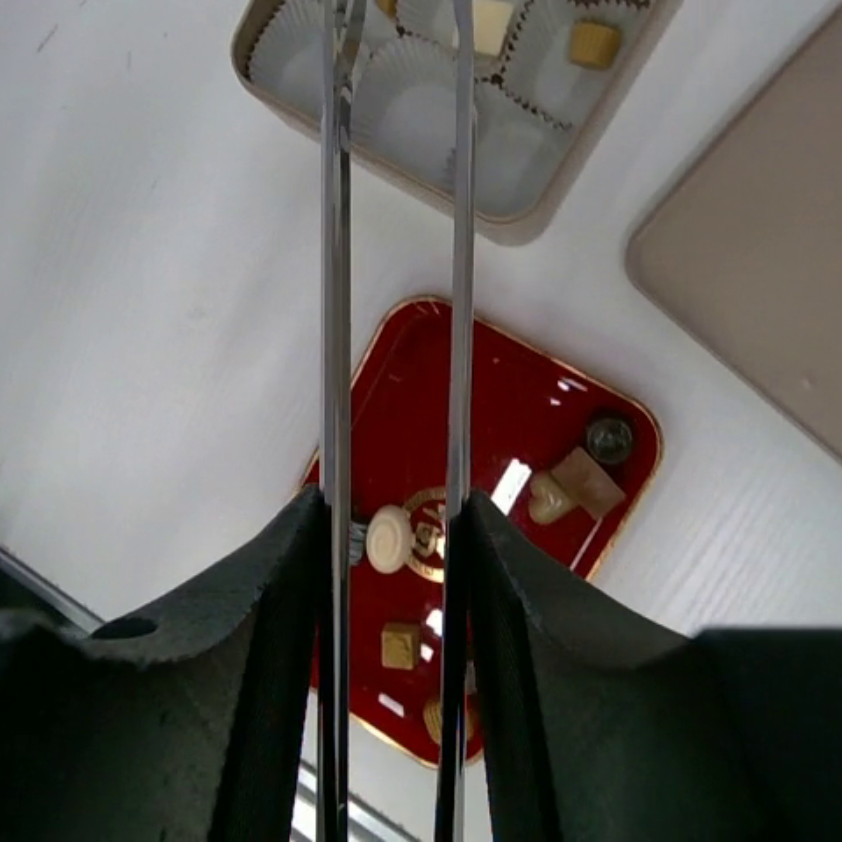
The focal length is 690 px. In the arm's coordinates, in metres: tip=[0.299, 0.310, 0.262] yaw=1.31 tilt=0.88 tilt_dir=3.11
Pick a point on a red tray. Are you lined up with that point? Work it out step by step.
Red tray: at (534, 404)
Spot straight below the gripper: (511, 442)
Offset right in the picture ≈ 0.012 m
Offset up in the picture ≈ 0.022 m
Picture right, in the arm's axes = (cos(yaw), sin(yaw)) = (cos(1.31), sin(1.31)) = (0.258, 0.966)
Picture up, in the arm's axes = (-sin(yaw), cos(yaw)) = (-0.966, 0.258)
Move = offset right × picture right + offset up × picture up = 0.012 × (0.258, 0.966) + 0.022 × (-0.966, 0.258) = (-0.018, 0.017) m
Target = tip + move = (0.299, 0.310) + (-0.018, 0.017) = (0.281, 0.327) m
Distance to move = √((-0.018)² + 0.017²) = 0.025 m
Lined up (within 0.02 m)? 0.025 ≥ 0.02, so no
